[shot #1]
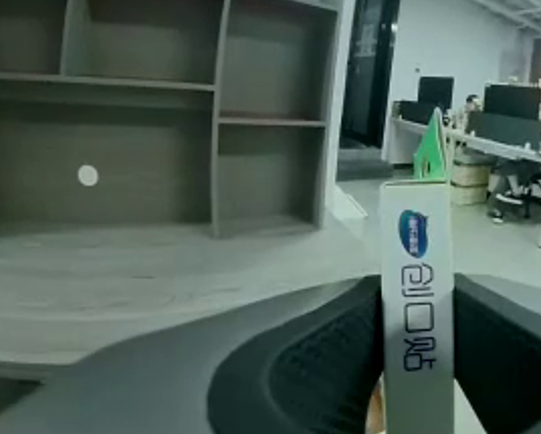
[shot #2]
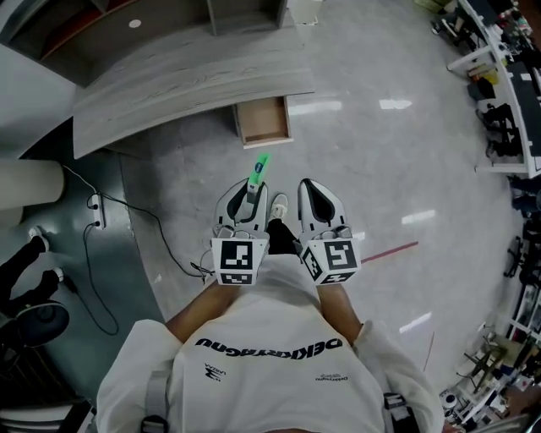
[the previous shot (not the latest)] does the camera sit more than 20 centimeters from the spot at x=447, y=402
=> no
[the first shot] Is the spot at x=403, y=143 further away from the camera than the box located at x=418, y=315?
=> yes
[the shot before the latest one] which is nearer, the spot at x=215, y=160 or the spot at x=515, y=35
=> the spot at x=215, y=160
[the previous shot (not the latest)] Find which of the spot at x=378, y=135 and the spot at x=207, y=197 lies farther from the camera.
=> the spot at x=378, y=135
